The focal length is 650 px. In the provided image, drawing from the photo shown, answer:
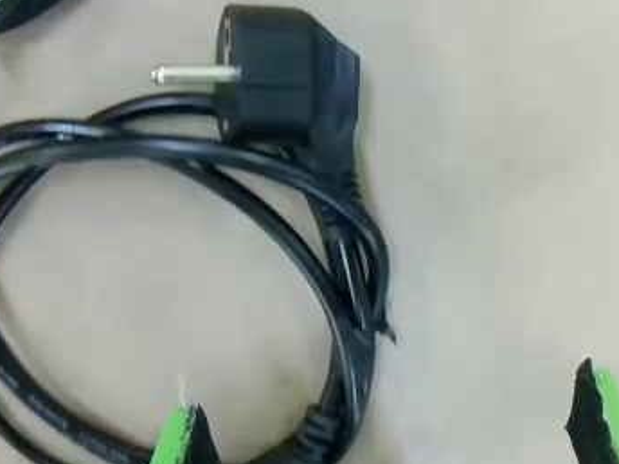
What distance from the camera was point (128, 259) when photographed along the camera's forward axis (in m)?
0.212

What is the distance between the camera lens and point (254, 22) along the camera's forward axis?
16.0 centimetres

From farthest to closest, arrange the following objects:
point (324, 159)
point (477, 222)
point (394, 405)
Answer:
point (394, 405), point (477, 222), point (324, 159)

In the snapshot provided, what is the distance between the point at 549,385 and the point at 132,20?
184 millimetres

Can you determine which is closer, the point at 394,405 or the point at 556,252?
the point at 556,252

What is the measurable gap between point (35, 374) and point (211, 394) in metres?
0.070

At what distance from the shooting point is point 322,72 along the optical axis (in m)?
0.166

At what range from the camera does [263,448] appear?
9.10 inches

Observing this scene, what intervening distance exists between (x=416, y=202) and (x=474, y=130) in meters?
0.028

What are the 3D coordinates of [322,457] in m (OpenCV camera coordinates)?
(0.005, 0.073, 0.202)

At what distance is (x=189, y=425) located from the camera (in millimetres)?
130

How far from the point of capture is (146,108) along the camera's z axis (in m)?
0.189

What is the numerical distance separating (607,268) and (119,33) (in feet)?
0.567

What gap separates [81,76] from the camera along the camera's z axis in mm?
194

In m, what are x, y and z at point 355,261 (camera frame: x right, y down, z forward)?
(0.013, 0.009, 0.190)

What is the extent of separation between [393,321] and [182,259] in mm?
72

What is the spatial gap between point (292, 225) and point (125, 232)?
5.6 centimetres

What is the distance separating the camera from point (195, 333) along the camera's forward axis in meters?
0.218

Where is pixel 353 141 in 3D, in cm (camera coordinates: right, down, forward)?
(1.2, -2.5, 17.7)

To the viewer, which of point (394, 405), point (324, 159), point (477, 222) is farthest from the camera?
point (394, 405)

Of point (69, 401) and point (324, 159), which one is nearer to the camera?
point (324, 159)

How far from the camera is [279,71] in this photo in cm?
16.2

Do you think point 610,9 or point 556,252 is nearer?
point 610,9
